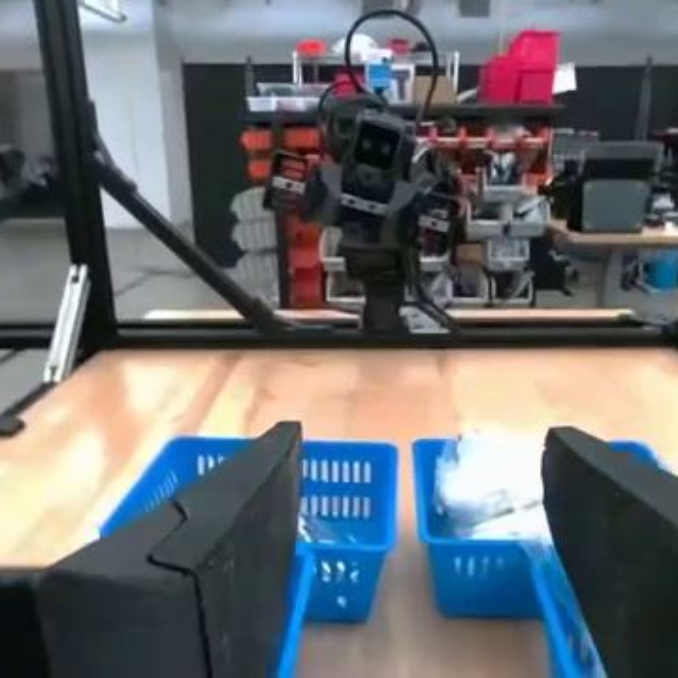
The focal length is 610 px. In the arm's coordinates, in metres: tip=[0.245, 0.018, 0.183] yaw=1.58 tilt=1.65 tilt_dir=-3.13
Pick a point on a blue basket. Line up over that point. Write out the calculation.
Blue basket: at (349, 469)
Going straight down, the gripper lands: below the picture
Gap right in the picture ≈ -0.019 m
Gap up in the picture ≈ 0.263 m
Picture right, in the arm's axes = (cos(yaw), sin(yaw)) = (cos(1.58), sin(1.58)) = (-0.009, 1.000)
Picture up, in the arm's axes = (-sin(yaw), cos(yaw)) = (-1.000, -0.009)
Move = gap right * picture right + gap up * picture up = -0.019 * (-0.009, 1.000) + 0.263 * (-1.000, -0.009) = (-0.263, -0.021) m
Goal = tip + move = (0.245, 0.018) + (-0.263, -0.021) = (-0.018, -0.003) m
Length of the move = sqrt((-0.263)^2 + (-0.021)^2) = 0.264 m
Lined up to begin with (within 0.02 m)? 0.264 >= 0.02, so no
